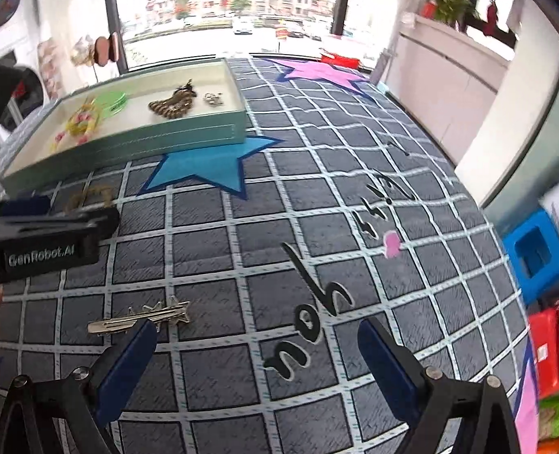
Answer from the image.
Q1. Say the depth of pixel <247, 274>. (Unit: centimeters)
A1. 14.7 cm

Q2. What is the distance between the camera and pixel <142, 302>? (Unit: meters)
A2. 0.126 m

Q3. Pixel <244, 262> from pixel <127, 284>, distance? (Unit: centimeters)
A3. 7.7 cm

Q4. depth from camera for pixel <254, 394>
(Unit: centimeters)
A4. 10.5 cm

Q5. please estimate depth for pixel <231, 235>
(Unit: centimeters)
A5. 16.3 cm

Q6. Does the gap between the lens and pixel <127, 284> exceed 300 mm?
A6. No

